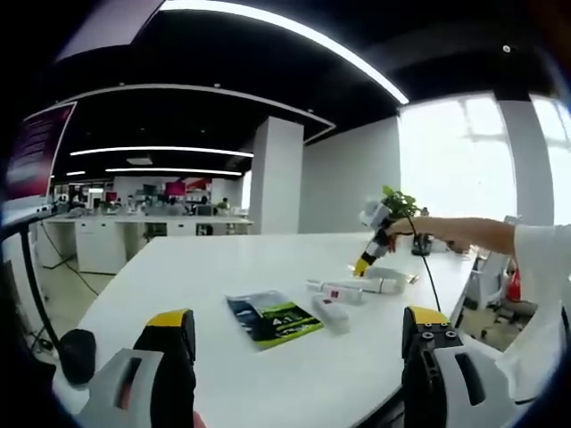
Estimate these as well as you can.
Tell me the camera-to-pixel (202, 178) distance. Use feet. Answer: From where the picture was taken, pixel (202, 178) is about 15.3 feet away.
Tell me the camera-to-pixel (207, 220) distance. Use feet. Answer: From where the picture was taken, pixel (207, 220) is about 8.2 feet away.
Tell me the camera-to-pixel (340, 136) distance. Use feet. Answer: From where the picture was taken, pixel (340, 136) is about 10.8 feet away.
